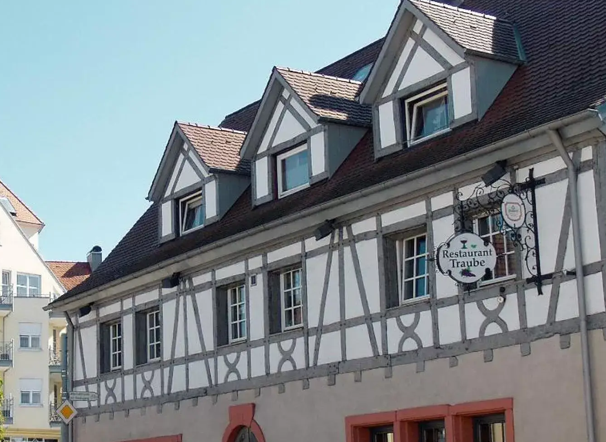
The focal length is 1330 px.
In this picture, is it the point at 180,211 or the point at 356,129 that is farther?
the point at 180,211

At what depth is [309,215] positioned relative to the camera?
2266cm

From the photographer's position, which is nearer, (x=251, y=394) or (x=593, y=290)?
(x=593, y=290)

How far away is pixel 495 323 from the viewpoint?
19137mm

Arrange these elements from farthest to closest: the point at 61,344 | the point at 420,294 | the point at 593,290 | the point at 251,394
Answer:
the point at 61,344 > the point at 251,394 > the point at 420,294 > the point at 593,290

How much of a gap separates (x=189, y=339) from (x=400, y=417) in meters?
7.25

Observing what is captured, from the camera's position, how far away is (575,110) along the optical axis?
17790 millimetres

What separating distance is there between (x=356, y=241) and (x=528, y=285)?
4.17 metres

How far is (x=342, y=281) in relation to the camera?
73.5ft

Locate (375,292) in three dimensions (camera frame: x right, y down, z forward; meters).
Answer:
(1.16, 1.16, 21.59)

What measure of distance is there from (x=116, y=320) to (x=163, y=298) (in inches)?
105

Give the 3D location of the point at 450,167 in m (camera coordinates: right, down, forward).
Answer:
(2.15, -0.79, 19.66)

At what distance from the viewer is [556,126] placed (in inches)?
704

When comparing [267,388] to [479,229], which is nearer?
[479,229]

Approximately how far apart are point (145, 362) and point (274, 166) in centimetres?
599

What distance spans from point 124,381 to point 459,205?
12.0m

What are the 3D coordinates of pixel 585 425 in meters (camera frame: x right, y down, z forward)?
(3.66, 2.65, 17.52)

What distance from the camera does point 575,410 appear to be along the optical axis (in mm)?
17737

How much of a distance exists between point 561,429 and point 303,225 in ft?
22.5

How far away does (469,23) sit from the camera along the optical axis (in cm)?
2166

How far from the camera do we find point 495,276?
1934 cm

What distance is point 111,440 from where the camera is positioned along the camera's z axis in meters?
29.6

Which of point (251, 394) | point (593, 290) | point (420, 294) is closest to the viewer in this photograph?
point (593, 290)
